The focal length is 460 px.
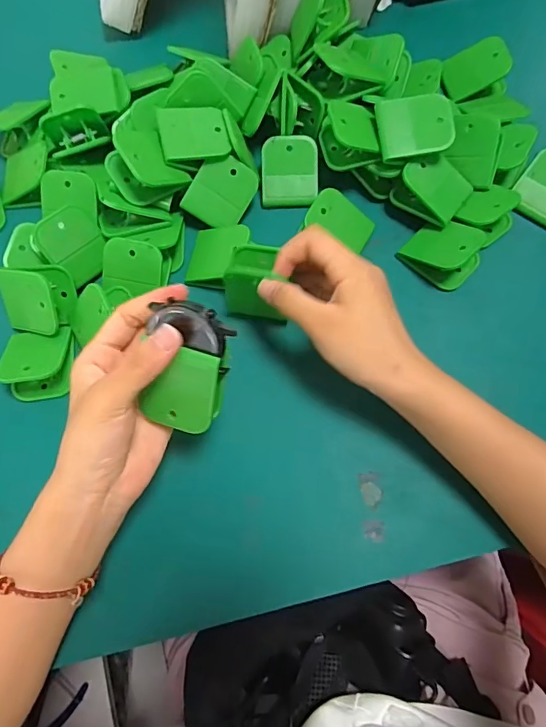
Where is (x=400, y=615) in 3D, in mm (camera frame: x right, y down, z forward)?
(117, 231, 420)

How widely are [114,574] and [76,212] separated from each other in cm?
26.9

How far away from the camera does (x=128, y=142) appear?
1.120 ft

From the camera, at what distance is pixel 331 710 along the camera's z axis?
0.346 metres

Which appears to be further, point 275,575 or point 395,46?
point 395,46

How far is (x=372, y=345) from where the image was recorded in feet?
0.914

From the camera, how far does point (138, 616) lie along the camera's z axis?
0.307 meters

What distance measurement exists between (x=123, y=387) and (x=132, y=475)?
0.063 metres

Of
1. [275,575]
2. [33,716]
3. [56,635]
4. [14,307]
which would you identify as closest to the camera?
[56,635]

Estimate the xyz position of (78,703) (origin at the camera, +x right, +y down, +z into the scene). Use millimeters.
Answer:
(-257, 450, 607)

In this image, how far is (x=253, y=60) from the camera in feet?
1.308

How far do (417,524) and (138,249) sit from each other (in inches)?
11.19

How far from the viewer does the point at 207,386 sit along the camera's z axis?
0.260m

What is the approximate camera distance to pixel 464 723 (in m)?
0.377

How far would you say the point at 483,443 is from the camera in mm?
272

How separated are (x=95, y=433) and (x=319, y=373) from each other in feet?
0.558

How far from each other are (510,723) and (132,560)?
0.365 m

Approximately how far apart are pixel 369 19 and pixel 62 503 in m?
0.507

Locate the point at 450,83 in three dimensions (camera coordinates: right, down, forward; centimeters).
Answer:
(16.4, -25.8, 42.8)

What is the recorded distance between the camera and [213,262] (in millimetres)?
375

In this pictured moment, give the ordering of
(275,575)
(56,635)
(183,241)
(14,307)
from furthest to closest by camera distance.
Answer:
(183,241), (14,307), (275,575), (56,635)

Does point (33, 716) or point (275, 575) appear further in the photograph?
point (33, 716)

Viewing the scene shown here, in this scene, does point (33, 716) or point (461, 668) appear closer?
point (461, 668)
